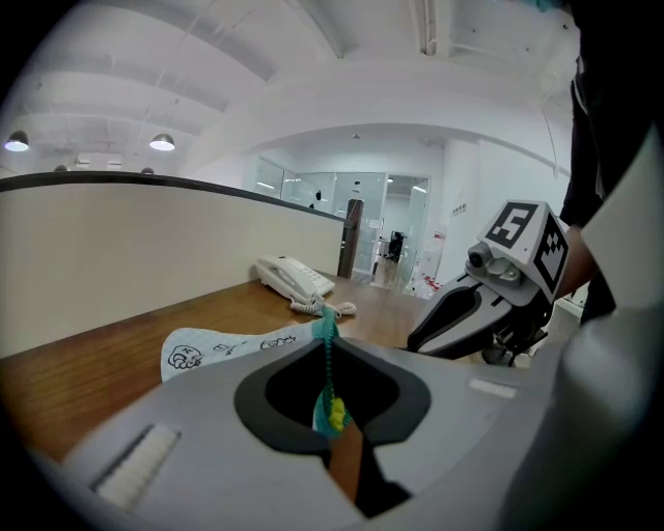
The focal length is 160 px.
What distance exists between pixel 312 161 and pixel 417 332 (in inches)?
174.35

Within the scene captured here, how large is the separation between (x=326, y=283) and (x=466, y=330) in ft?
1.301

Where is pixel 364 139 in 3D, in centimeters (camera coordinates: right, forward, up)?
(84.8, 301.4, 286.6)

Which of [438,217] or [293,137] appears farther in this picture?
[438,217]

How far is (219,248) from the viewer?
0.353m

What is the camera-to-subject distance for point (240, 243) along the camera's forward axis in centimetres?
41.0

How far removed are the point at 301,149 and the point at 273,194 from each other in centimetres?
148.9

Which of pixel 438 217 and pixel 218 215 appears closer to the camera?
pixel 218 215

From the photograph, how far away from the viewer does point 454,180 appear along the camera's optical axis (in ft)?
6.234

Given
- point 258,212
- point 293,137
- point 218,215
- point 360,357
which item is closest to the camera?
point 360,357

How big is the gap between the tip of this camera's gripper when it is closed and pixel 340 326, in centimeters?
22.5

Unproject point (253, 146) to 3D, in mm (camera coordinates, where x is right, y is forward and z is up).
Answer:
(-1278, 2183, 2015)

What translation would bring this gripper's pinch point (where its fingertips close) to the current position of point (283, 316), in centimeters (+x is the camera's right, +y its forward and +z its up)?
(-10.4, 21.3, -6.3)

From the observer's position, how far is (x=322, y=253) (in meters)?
0.907

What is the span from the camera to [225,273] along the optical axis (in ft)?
1.260

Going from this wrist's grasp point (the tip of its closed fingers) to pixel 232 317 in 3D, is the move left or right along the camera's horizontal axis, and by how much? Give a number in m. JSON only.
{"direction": "left", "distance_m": 0.202}

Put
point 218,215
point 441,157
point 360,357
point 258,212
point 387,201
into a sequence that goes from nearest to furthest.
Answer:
point 360,357 → point 218,215 → point 258,212 → point 441,157 → point 387,201

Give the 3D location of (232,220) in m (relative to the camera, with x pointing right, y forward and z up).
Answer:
(-0.252, 0.372, 0.114)

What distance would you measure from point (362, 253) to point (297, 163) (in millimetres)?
2979

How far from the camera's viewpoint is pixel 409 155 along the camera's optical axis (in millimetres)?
2779

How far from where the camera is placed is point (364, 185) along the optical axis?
3337 mm

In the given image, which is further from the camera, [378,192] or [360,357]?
[378,192]

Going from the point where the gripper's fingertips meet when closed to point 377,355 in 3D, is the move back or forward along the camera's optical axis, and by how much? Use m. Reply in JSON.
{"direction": "back", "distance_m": 0.031}

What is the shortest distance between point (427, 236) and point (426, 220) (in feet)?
1.761

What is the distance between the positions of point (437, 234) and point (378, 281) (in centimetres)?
162.6

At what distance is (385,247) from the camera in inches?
155.80

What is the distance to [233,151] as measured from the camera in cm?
234.4
